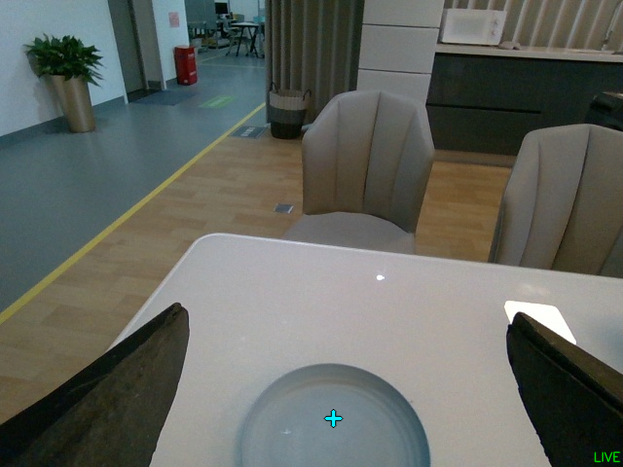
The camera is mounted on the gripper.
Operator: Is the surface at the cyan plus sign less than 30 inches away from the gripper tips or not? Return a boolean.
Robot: true
